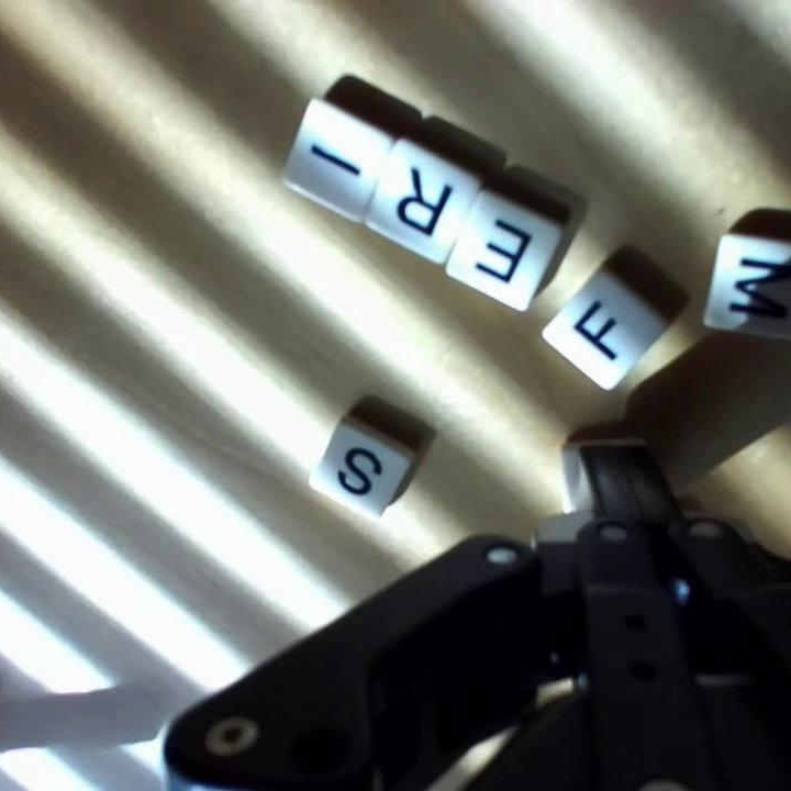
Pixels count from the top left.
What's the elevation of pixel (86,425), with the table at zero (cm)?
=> It's 0.0 centimetres up.
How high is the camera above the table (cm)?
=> It's 16.5 centimetres up.
